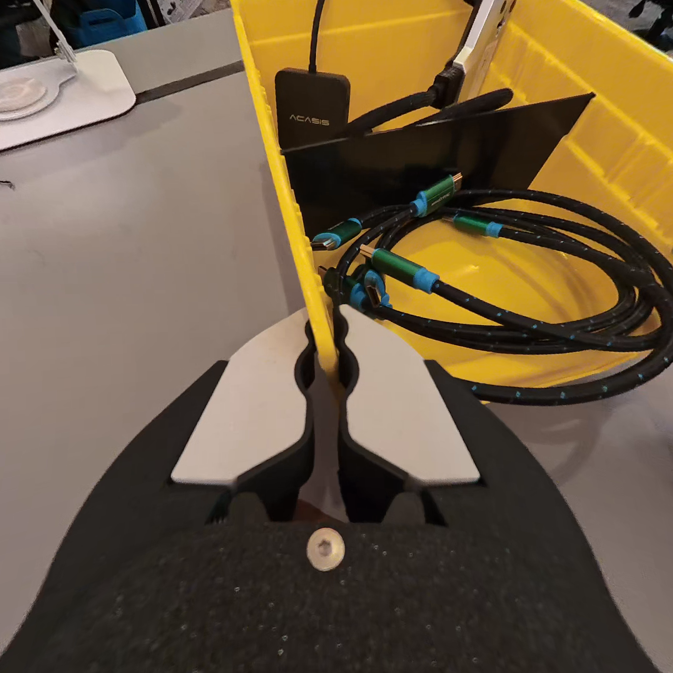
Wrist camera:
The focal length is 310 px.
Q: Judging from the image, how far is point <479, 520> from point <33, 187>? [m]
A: Roughly 0.41 metres.
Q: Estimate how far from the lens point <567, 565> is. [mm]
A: Roughly 52 millimetres.
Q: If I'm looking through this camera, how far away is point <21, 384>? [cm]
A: Roughly 19 centimetres.
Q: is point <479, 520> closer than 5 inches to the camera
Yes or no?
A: Yes.
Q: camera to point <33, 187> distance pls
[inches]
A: Roughly 11 inches.
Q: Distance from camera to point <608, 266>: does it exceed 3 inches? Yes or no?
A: Yes.
